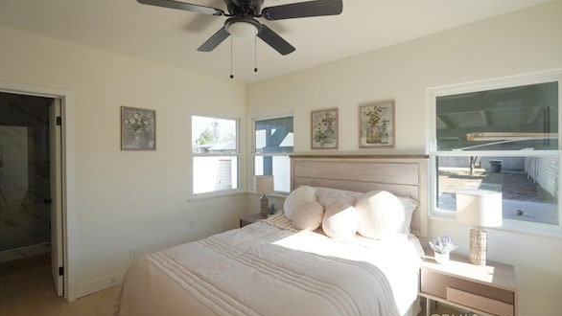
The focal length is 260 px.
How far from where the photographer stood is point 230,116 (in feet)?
13.1

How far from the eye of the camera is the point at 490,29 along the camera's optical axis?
2222mm

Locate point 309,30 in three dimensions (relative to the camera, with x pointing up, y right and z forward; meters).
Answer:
(1.17, 0.26, 2.34)

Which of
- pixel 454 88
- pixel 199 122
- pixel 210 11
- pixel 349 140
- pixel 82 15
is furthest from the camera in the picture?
pixel 199 122

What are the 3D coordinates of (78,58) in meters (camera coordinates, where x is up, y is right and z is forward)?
(1.01, -2.06, 2.55)

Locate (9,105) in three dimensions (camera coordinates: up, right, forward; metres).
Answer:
(0.78, -4.04, 3.70)

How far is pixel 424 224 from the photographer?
2.51 metres

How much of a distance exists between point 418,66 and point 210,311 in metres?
2.72

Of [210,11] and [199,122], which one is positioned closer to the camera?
[210,11]

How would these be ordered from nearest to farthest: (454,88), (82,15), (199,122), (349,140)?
(82,15), (454,88), (349,140), (199,122)

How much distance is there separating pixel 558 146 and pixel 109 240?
4247mm

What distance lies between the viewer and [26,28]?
221 cm

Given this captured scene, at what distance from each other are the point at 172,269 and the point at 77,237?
5.29ft

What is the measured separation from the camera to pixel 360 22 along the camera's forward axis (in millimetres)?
2213

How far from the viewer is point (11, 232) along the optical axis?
3.75 m

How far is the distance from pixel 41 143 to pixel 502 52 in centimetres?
599

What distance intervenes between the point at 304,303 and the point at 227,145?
3.09 metres

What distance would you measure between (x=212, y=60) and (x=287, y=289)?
2676mm

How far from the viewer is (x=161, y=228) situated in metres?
3.23

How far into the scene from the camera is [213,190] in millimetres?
3862

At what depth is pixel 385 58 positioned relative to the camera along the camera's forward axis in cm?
277

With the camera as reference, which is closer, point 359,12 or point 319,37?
point 359,12

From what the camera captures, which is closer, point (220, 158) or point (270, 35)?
point (270, 35)
